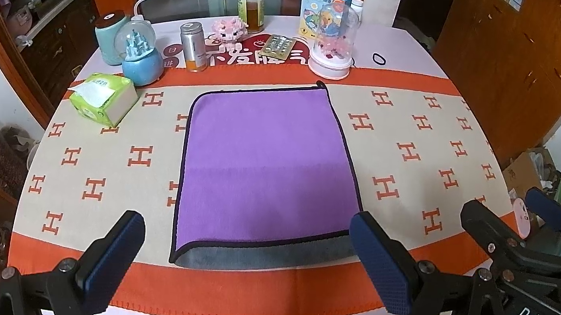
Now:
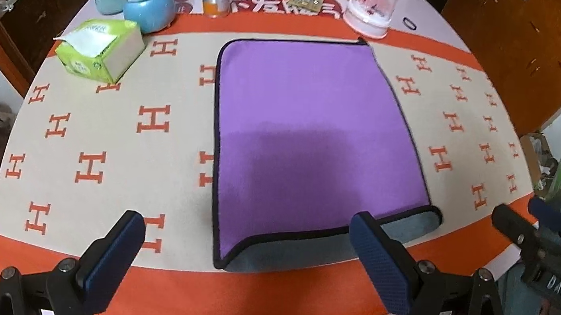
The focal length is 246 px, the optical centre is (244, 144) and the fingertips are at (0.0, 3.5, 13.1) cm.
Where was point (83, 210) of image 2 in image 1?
[87, 219]
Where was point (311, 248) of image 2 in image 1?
[240, 255]
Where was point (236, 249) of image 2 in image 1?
[182, 250]
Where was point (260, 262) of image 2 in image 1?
[201, 261]
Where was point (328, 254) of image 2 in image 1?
[258, 262]
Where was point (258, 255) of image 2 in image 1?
[199, 256]
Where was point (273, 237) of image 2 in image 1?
[210, 243]
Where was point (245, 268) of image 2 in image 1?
[192, 265]
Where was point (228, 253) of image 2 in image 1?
[177, 252]
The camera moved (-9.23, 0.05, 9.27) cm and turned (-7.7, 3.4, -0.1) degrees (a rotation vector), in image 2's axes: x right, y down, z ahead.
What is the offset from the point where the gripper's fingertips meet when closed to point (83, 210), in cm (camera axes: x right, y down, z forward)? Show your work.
In image 1: (87, 219)
Lens distortion: too large to triangulate
Depth ~ 24.9 cm
Right of the camera ~ -20.0 cm
Down from the camera ~ 8.2 cm
Offset = (right, down, depth) - fingertips = (-20.0, 8.2, 24.9) - (0.0, 3.5, 13.1) = (-20.0, 4.7, 11.8) cm
Is that point where the fingertips would close? no
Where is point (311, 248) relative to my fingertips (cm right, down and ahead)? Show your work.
In image 1: (240, 255)
Lens distortion: too large to triangulate
Depth ~ 22.6 cm
Right of the camera ~ 6.8 cm
Down from the camera ~ 10.6 cm
Offset = (right, down, depth) - fingertips = (6.8, 10.6, 22.6) - (0.0, 3.5, 13.1) = (6.8, 7.1, 9.5) cm
Is that point where the fingertips would close? no
